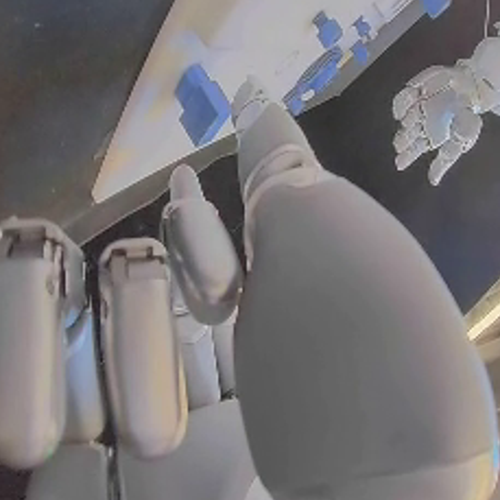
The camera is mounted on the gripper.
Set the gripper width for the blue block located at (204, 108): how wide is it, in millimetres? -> 19 mm
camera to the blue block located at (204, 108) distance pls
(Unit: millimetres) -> 123 mm
